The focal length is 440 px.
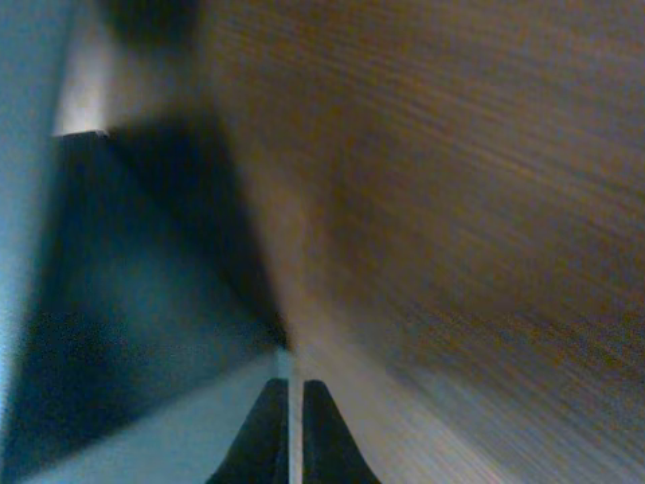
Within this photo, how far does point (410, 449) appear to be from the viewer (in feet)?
0.344

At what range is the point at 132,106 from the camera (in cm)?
19.2

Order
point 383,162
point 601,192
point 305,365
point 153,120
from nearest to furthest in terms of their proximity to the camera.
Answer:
point 601,192 < point 383,162 < point 305,365 < point 153,120

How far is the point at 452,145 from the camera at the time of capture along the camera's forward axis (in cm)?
6.6

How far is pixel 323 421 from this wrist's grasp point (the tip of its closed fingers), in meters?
0.025

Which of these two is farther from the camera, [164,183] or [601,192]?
[164,183]

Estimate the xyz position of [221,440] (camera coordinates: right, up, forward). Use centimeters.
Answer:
(-2.8, -5.5, 11.9)

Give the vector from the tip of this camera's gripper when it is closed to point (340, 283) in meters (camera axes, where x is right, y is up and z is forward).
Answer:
(0.010, 0.025, 0.010)

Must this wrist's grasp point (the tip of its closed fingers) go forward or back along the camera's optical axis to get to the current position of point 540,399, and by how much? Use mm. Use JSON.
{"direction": "back", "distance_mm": 25}

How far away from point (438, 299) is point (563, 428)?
0.087ft

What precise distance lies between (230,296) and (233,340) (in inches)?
0.79

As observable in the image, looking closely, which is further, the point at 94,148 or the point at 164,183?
the point at 94,148

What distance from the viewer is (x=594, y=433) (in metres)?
0.064

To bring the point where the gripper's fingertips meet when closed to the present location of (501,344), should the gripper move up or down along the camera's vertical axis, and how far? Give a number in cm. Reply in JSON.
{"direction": "up", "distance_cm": 1.8}

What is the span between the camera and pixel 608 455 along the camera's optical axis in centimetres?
6.3

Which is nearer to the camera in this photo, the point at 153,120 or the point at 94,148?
the point at 153,120

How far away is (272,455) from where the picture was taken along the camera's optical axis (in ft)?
0.203

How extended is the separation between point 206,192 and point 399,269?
91mm

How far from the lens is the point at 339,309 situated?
109mm

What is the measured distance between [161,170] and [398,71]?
0.459ft

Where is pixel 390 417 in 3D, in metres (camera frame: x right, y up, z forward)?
(0.016, -0.043, 0.107)

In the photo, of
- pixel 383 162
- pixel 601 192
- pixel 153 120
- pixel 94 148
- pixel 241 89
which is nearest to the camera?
pixel 601 192

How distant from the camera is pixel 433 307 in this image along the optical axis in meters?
0.081

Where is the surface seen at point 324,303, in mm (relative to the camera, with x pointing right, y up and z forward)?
(0, -16, 113)

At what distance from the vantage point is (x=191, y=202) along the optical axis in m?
0.167

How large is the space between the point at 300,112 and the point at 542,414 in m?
0.072

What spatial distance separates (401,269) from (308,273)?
0.035 meters
